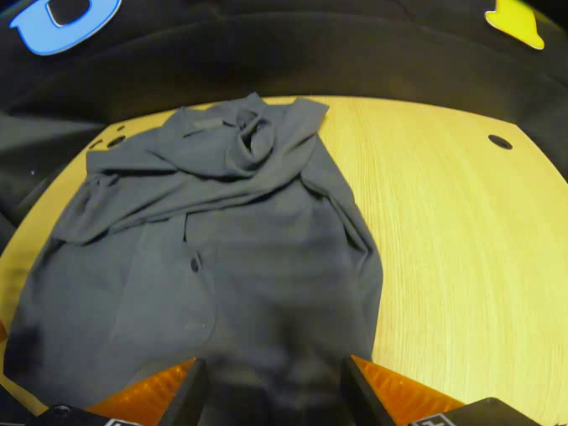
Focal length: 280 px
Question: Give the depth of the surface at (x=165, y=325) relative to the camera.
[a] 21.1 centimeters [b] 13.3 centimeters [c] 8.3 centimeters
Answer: a

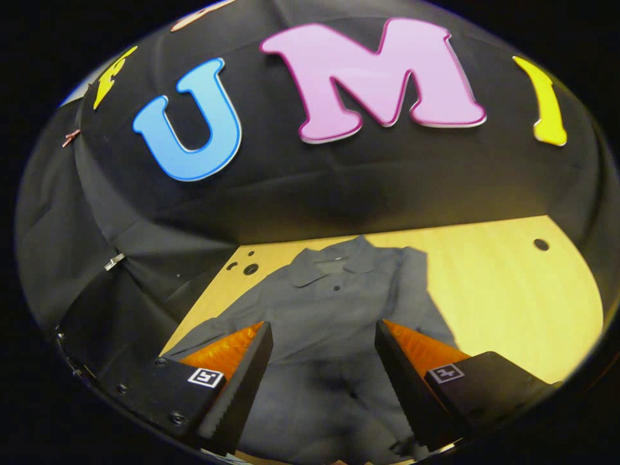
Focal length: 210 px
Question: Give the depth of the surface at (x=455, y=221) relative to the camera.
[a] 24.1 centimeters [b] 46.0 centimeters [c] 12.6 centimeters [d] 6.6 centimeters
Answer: b

